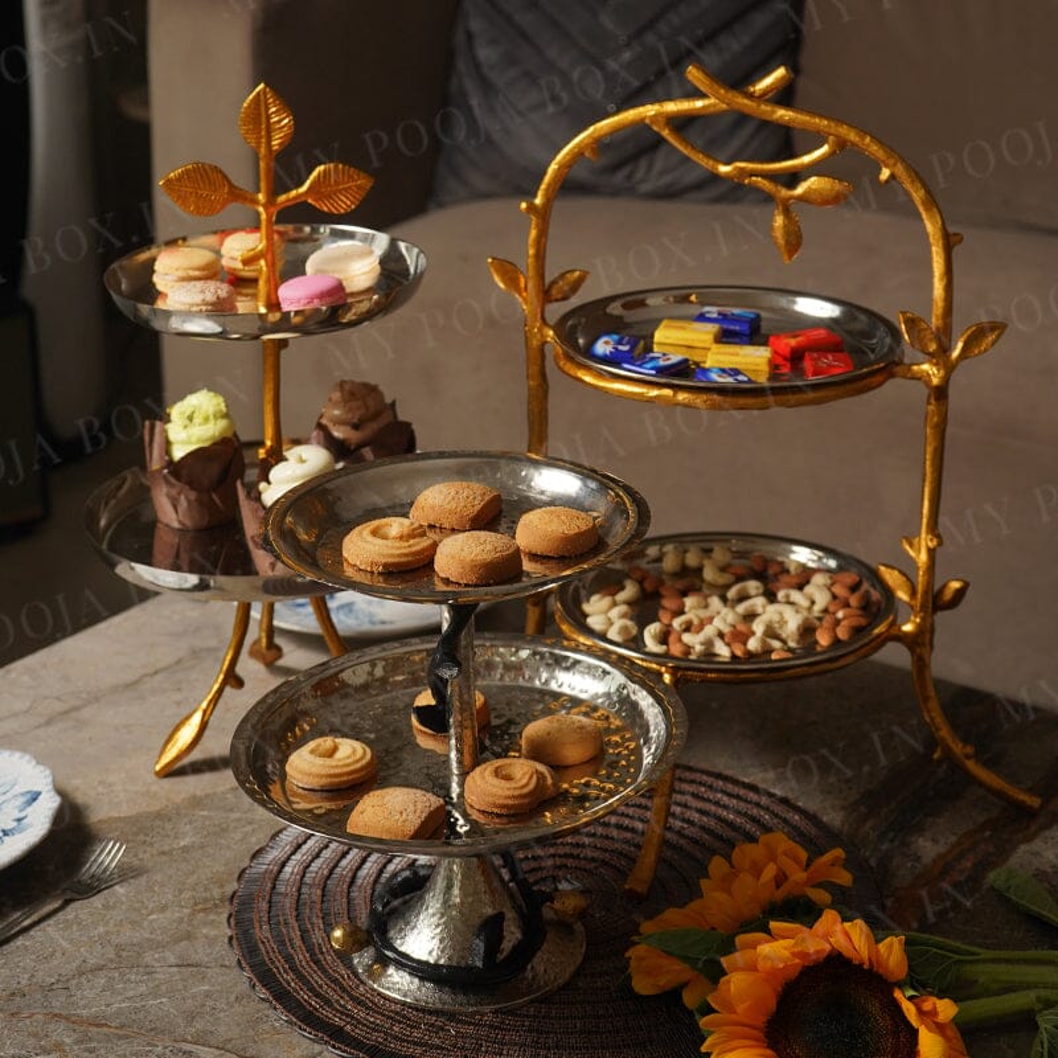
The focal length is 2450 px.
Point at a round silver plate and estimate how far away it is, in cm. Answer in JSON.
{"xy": [402, 761], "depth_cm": 136.6}
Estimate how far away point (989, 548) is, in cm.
187.6
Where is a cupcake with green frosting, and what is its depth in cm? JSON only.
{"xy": [195, 463], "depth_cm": 155.3}
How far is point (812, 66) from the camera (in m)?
2.111
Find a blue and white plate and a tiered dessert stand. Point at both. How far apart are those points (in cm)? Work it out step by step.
Blue and white plate: pixel (357, 616), depth ≈ 175.9 cm
Tiered dessert stand: pixel (794, 390), depth ≈ 146.2 cm
Difference across the image ≈ 31.6 cm
Depth difference = 175.9 - 146.2 = 29.7 cm
Straight-line distance = sqrt(difference across the image^2 + depth difference^2) = sqrt(31.6^2 + 29.7^2) = 43.4 cm
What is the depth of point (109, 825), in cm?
152.5
